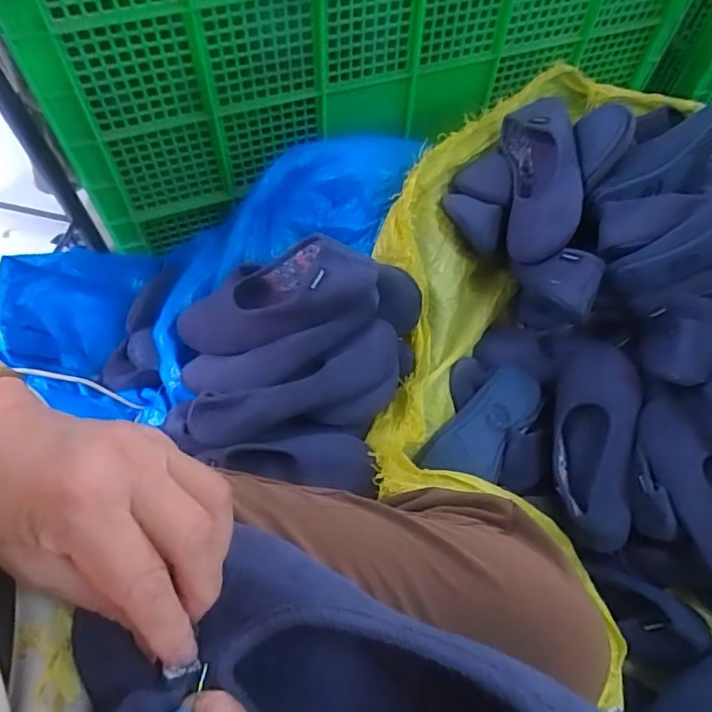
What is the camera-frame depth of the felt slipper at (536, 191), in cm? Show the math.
Edge pixels: (537, 100), (547, 259)
Real size across the line of sight ≈ 21.8 cm
Size in the image = √((547 − 537)² + (259 − 100)²) = 159 px
Focal length ≈ 550 px
Distance from the camera = focal length × real size ÷ size in the image = 550 × 21.8 ÷ 159 = 75.4 cm
